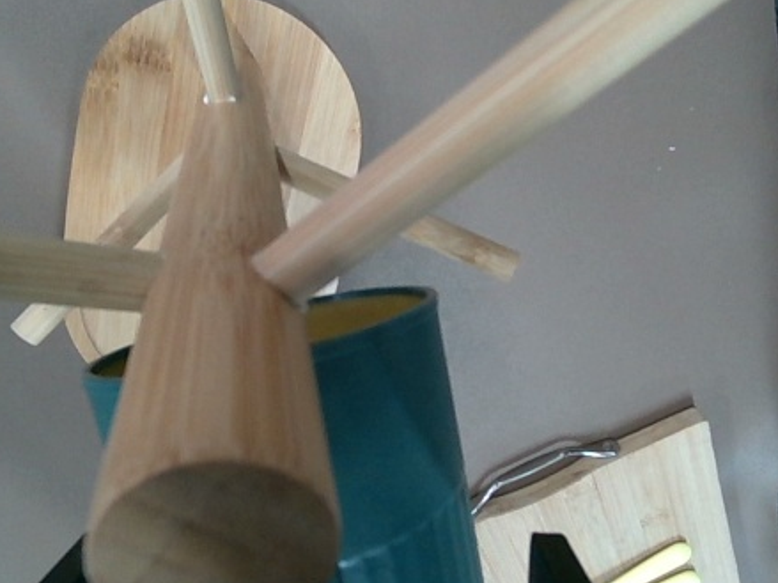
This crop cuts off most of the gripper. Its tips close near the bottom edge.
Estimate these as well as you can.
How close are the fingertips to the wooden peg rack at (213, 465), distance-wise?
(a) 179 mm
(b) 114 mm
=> b
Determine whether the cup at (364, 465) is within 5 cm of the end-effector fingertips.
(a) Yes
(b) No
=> b
